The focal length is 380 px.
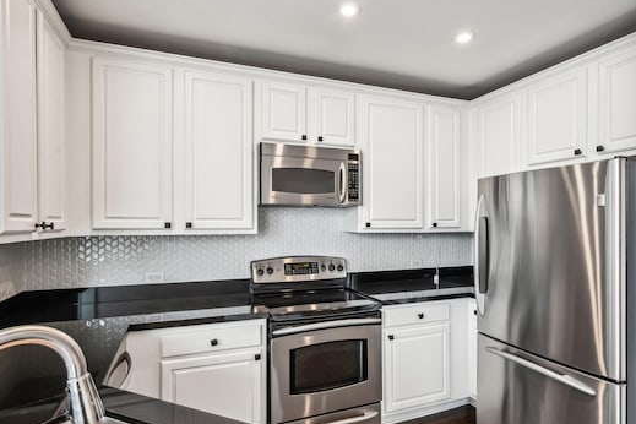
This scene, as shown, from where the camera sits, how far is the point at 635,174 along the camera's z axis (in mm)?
1648

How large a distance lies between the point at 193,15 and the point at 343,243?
6.00 feet

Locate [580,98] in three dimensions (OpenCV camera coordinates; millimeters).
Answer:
(1555, -671, 2267)

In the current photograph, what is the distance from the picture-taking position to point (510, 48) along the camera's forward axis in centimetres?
246

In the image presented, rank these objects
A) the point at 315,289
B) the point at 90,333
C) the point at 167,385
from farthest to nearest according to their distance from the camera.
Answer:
the point at 315,289, the point at 167,385, the point at 90,333

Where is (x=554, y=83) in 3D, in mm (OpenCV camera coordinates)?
(1492, -806, 2414)

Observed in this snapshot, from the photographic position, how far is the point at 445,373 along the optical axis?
8.83 feet

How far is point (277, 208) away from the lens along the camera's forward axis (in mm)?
2851

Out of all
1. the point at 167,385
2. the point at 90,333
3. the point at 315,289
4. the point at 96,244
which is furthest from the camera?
the point at 315,289

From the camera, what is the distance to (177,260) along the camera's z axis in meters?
2.58

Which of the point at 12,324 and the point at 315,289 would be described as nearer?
the point at 12,324

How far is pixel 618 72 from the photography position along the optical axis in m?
2.08

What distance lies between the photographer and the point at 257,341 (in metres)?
2.18

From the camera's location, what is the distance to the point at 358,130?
109 inches

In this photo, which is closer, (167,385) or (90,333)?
(90,333)

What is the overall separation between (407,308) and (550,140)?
1424 millimetres

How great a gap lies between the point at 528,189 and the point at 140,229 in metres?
2.18

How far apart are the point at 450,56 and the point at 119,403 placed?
2624mm

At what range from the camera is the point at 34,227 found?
157cm

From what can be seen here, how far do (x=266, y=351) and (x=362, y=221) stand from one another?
1125mm

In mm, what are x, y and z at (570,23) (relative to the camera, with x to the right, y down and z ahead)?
(1411, -1050, 2144)

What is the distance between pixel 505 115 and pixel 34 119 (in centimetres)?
282

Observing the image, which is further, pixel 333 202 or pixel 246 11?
pixel 333 202
